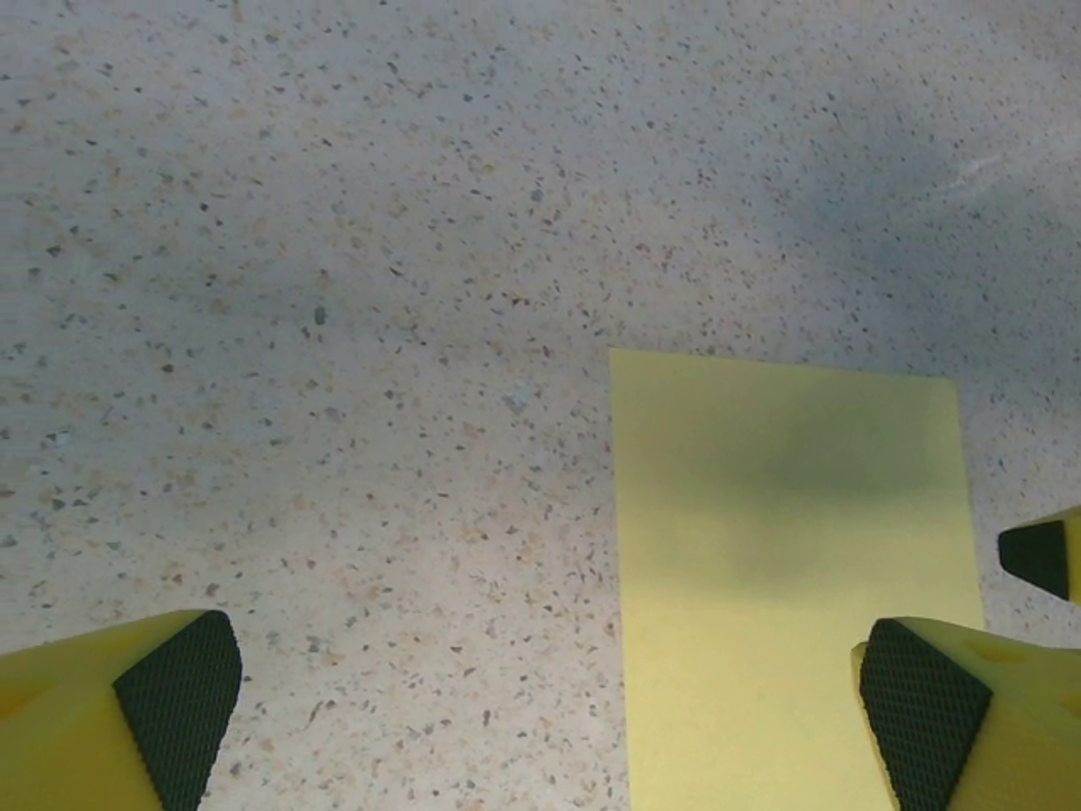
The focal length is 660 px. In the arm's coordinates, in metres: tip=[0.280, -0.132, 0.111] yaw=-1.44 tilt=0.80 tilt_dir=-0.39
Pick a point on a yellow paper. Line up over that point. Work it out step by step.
Yellow paper: pixel (794, 497)
Going straight down, the gripper lands at: (382, 591)
Error right in the picture ≈ 0.156 m
Error up in the picture ≈ 0.031 m
Picture right, in the arm's axes = (cos(yaw), sin(yaw)) = (cos(-1.44), sin(-1.44)) = (0.130, -0.991)
Picture up, in the arm's axes = (-sin(yaw), cos(yaw)) = (0.991, 0.130)
Move = error right · picture right + error up · picture up = 0.156 · (0.130, -0.991) + 0.031 · (0.991, 0.130) = (0.051, -0.151) m
Target = tip + move = (0.280, -0.132) + (0.051, -0.151) = (0.331, -0.283) m
Length of the move = √(0.051² + (-0.151)²) = 0.159 m
Lined up already (within 0.02 m)? 0.159 ≥ 0.02, so no
